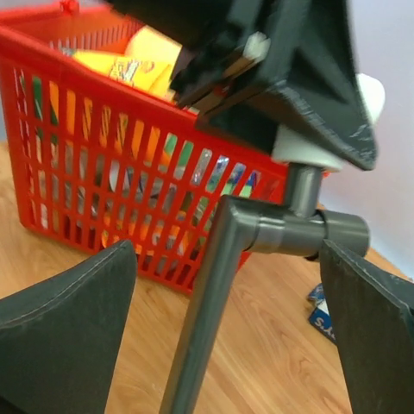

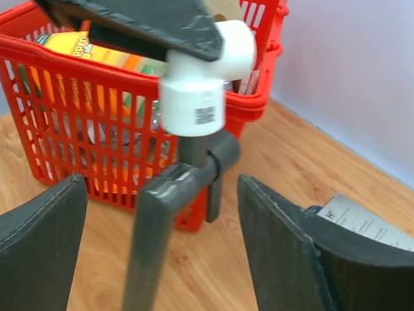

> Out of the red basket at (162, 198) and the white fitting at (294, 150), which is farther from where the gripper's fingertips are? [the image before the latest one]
the red basket
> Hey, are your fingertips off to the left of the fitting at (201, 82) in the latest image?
yes
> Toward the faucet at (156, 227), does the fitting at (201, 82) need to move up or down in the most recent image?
down
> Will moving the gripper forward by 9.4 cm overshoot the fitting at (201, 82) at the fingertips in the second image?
yes
